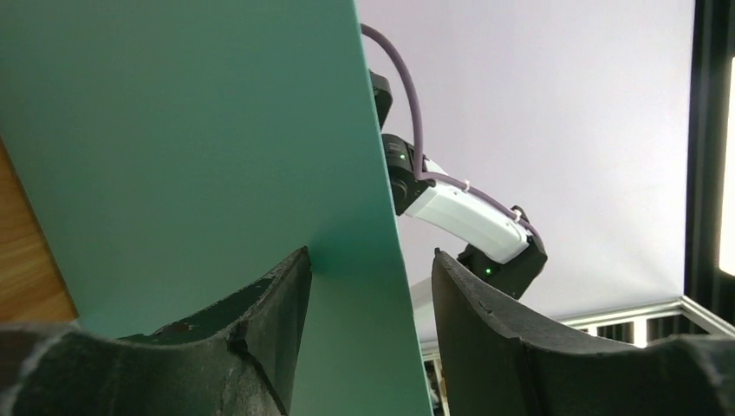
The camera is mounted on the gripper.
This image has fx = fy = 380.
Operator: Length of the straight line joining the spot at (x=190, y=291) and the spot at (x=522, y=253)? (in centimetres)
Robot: approx. 42.9 centimetres
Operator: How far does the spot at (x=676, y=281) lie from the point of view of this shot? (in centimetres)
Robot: approx. 91.3 centimetres
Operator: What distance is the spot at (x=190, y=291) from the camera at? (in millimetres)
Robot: approx. 186 millimetres
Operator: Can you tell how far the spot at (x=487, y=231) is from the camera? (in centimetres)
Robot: approx. 47.7 centimetres
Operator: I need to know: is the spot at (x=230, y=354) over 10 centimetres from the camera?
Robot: no
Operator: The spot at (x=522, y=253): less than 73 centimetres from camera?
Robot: yes
